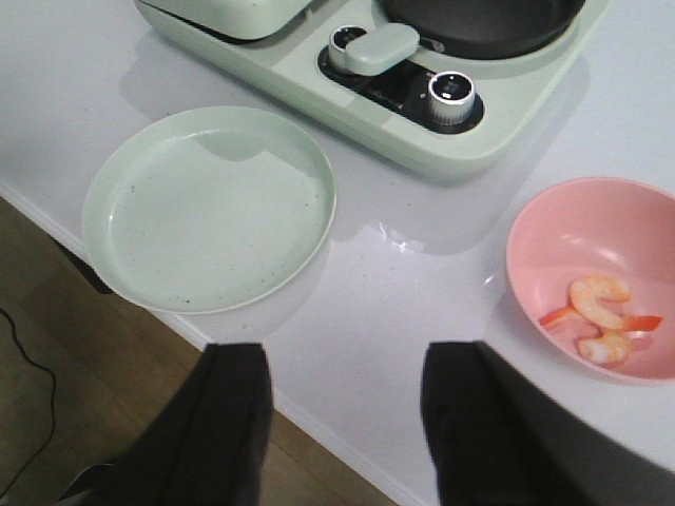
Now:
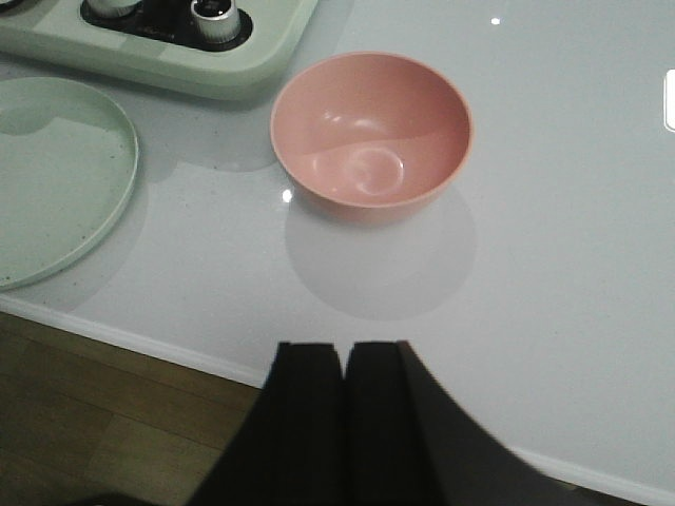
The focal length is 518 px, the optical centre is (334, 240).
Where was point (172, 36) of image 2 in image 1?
[399, 106]
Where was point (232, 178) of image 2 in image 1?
[414, 259]
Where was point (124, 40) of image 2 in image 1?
[352, 99]
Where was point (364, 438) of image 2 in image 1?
on the gripper
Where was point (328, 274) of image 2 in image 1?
hidden
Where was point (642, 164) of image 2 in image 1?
out of view
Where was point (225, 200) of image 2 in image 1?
[402, 281]
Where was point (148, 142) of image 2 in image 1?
[341, 198]
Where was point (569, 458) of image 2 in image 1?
out of view
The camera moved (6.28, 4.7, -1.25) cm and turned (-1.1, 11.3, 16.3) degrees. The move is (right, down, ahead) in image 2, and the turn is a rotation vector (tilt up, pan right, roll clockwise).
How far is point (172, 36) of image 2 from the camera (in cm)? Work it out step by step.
In image 1: (399, 106)
Lens distortion: small
Corrected for the turn = (399, 106) rotated by (1.1, -11.3, -16.3) degrees = (256, 97)
Disparity in x = 256 - 172 = 84 px
Pixels from centre = 256 - 334 = -78 px
Depth = (focal length * move right - pixels from centre * move ahead) / disparity = (518 * 6.28 - (-78) * (-1.25)) / 84 = (3253.04 - 97.5) / 84 = 3155.54 / 84 = 37.6 cm
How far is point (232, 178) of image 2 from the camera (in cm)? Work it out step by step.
In image 1: (414, 259)
Lens distortion: small
Corrected for the turn = (414, 259) rotated by (1.1, -11.3, -16.3) degrees = (313, 240)
Disparity in x = 313 - 232 = 81 px
Pixels from centre = 313 - 334 = -21 px
Depth = (focal length * move right - pixels from centre * move ahead) / disparity = (518 * 6.28 - (-21) * (-1.25)) / 81 = (3253.04 - 26.25) / 81 = 3226.79 / 81 = 39.8 cm
